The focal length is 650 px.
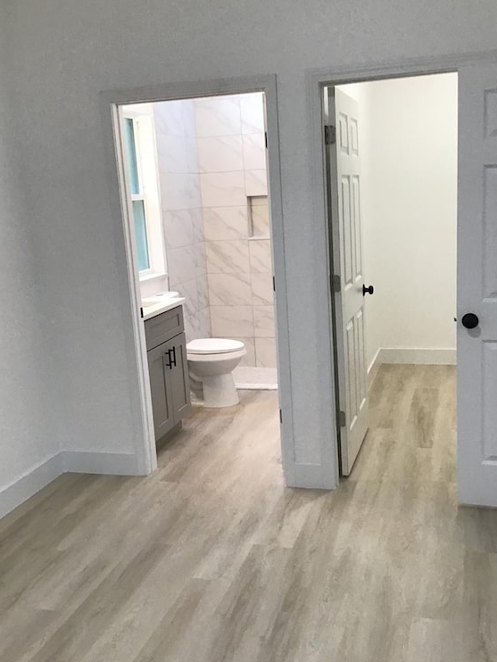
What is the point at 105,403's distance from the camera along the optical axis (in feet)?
12.2

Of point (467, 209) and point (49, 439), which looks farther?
point (49, 439)

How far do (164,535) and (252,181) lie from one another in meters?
3.34

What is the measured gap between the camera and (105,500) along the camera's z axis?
11.3ft

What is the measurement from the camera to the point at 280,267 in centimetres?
323

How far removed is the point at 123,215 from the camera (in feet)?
11.4

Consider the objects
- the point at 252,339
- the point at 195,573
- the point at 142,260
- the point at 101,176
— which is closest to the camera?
the point at 195,573

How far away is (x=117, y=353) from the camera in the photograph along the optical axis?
3.64 meters

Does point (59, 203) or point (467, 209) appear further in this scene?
point (59, 203)

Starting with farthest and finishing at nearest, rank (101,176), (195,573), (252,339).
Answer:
(252,339) → (101,176) → (195,573)

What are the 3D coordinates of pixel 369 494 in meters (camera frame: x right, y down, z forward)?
(0.62, 0.83, 3.30)

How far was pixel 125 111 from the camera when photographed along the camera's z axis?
180 inches

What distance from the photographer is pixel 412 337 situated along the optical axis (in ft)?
18.7

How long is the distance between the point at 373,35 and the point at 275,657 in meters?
2.56

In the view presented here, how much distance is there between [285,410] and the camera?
11.1 feet

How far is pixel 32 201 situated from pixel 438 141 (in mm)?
3325

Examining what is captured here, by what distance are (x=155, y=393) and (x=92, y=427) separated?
422 millimetres

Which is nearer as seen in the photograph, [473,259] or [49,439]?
[473,259]

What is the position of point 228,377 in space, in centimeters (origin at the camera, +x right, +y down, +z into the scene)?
(-15, 35, 485)

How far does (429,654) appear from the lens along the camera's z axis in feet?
7.07

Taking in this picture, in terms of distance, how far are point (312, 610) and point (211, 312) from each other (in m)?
3.64

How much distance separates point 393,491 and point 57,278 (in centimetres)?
215

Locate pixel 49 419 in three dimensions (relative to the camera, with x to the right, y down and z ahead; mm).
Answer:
(-1146, 511, 3763)
